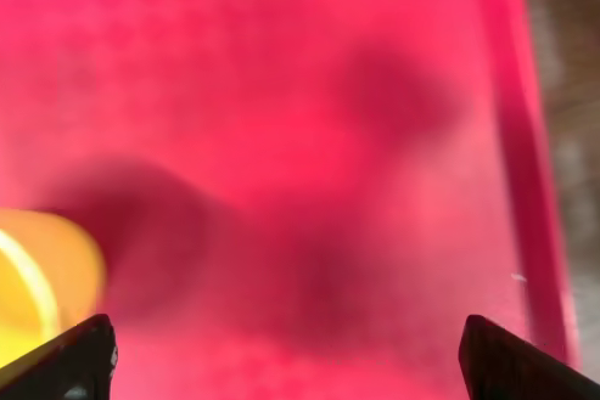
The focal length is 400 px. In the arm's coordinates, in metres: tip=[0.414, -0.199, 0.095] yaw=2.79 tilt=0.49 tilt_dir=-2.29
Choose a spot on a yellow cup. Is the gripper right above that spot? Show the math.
Yellow cup: at (3, 269)
Spot straight below the gripper: (250, 263)
Gap right in the picture: about -0.106 m
Gap up in the picture: about 0.001 m
Picture right, in the arm's axes = (cos(yaw), sin(yaw)) = (cos(2.79), sin(2.79)) = (-0.939, 0.344)
Picture up, in the arm's axes = (-sin(yaw), cos(yaw)) = (-0.344, -0.939)
Move = gap right * picture right + gap up * picture up = -0.106 * (-0.939, 0.344) + 0.001 * (-0.344, -0.939) = (0.099, -0.037) m
Target = tip + move = (0.414, -0.199) + (0.099, -0.037) = (0.513, -0.236) m
Length of the move = sqrt(0.099^2 + (-0.037)^2) = 0.106 m
Lined up (within 0.02 m)? 0.106 >= 0.02, so no
